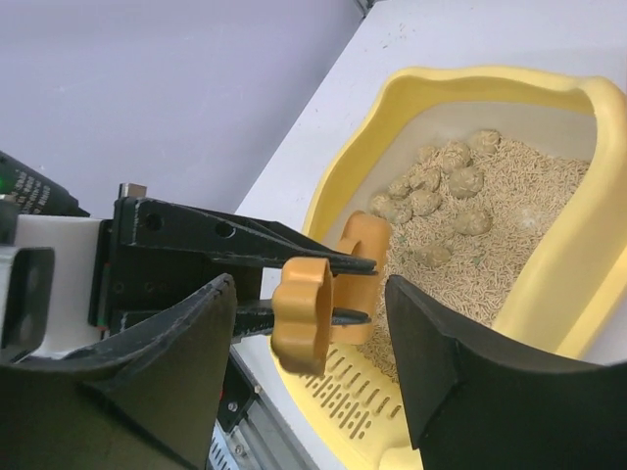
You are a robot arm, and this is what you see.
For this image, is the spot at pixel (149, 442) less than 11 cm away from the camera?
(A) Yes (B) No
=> A
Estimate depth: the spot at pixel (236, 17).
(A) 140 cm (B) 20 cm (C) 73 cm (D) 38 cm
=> C
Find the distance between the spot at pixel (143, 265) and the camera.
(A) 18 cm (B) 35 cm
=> A
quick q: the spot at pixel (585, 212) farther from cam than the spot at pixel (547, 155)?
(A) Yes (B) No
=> B
